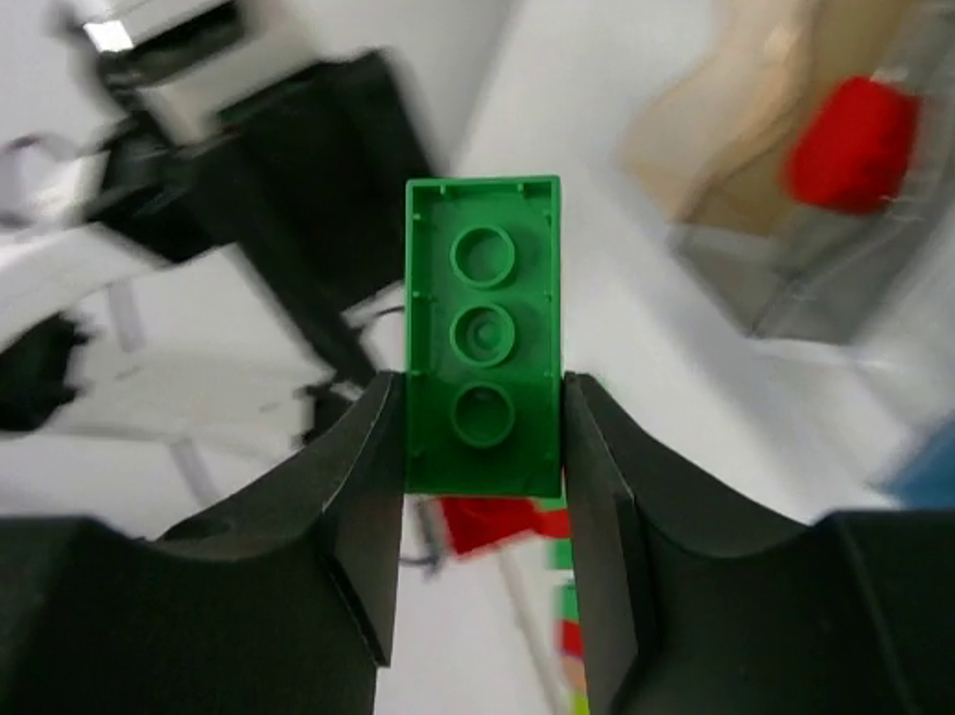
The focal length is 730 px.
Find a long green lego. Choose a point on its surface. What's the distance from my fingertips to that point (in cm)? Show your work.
Where the fingertips would meet: pixel (486, 387), depth ~ 14.9 cm
Long green lego: pixel (480, 236), depth ~ 14.4 cm
Ahead = object depth - fingertip depth = 14.4 - 14.9 = -0.5 cm
Right of the fingertips ~ -0.1 cm
Down from the fingertips ~ -3.0 cm
Straight-line distance = sqrt(ahead**2 + right**2 + down**2) = sqrt((-0.5)**2 + (-0.1)**2 + (-3.0)**2) = 3.0 cm
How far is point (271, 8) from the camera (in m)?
0.243
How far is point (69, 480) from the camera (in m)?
1.057
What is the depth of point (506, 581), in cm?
58.3
